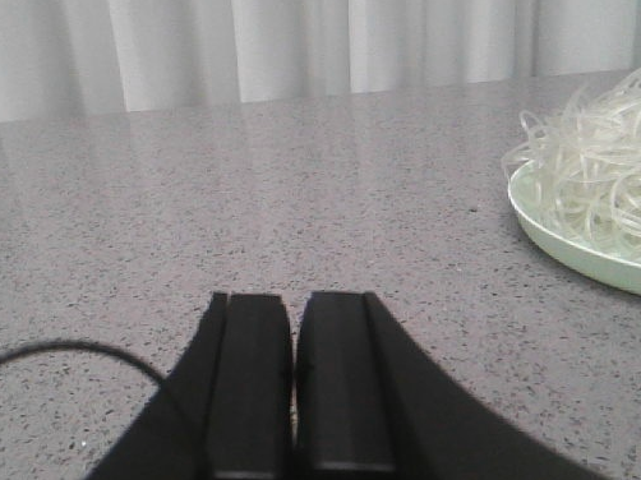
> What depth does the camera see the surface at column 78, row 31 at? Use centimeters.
66.6 centimetres.
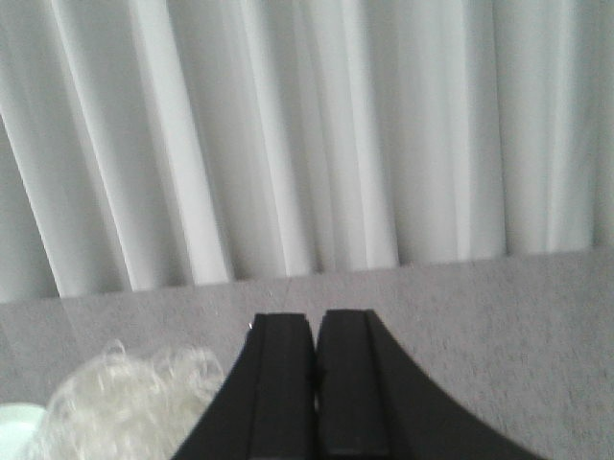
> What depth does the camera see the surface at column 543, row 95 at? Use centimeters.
65.0 centimetres.
